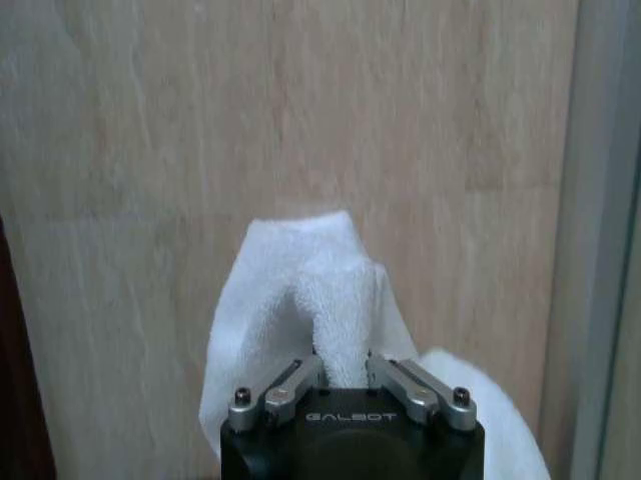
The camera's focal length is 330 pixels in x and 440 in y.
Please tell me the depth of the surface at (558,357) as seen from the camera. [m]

about 0.299m

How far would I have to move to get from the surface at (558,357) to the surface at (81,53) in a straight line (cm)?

about 45.9cm

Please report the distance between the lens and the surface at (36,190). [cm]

about 27.7cm

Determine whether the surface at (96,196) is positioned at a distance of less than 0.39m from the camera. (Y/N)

Y

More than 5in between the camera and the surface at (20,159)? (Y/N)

Y

